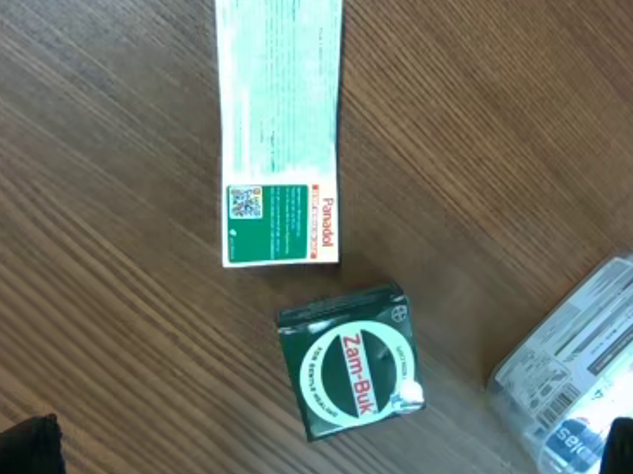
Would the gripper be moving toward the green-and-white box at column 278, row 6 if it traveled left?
yes

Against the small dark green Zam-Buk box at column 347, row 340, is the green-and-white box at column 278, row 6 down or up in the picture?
up

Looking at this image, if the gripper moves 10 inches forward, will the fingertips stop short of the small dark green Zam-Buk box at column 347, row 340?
no

